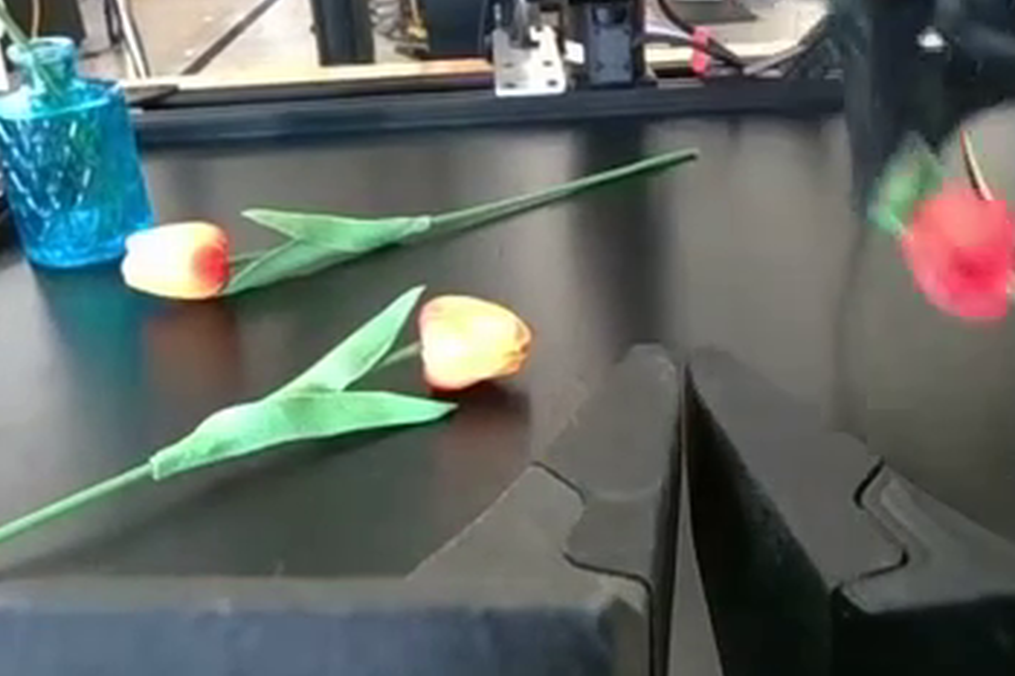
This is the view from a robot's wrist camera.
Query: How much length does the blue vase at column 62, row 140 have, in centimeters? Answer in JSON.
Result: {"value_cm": 11.1}
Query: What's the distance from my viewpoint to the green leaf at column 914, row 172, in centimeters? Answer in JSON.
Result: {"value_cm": 35.2}
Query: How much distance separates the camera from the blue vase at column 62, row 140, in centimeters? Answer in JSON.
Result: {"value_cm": 44.9}
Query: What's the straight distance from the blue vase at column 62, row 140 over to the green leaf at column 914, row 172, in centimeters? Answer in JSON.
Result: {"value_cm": 38.9}
